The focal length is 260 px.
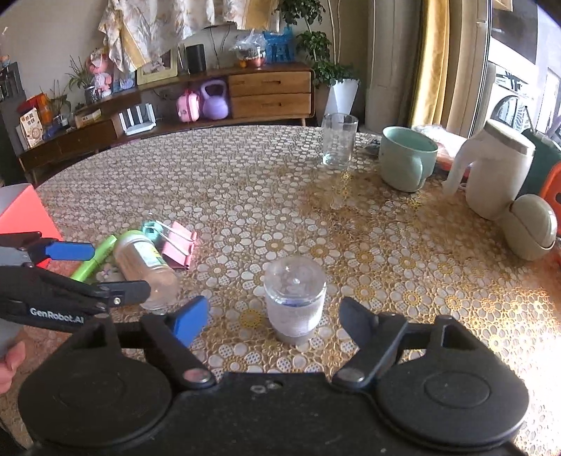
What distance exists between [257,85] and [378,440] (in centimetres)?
165.9

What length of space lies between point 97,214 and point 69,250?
0.579ft

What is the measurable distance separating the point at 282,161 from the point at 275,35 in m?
1.544

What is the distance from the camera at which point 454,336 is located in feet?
0.237

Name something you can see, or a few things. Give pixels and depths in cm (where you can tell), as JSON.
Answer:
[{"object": "drinking glass", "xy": [338, 140]}, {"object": "red box", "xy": [25, 214]}, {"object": "green mug", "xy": [407, 161], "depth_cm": 30.2}, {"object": "white jug", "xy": [494, 175], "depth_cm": 25.5}, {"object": "clear domed lid", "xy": [295, 298]}, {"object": "round cream case", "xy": [531, 226]}]

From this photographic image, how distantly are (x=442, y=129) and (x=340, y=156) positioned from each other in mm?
228

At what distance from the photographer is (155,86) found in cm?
136.6

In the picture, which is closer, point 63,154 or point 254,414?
point 254,414

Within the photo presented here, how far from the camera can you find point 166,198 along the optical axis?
36.1 cm

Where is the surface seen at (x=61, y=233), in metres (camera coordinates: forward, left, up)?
(0.318, 0.347, 0.009)

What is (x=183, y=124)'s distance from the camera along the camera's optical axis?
5.119ft

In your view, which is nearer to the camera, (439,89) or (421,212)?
(421,212)

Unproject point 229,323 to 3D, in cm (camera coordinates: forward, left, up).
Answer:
(21.7, 4.0, -7.4)

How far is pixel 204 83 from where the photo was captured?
140.1cm

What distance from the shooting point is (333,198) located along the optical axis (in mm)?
341

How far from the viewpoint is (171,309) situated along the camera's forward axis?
0.229 metres

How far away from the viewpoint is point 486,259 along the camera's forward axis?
248mm

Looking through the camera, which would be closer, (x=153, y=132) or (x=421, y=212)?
(x=421, y=212)
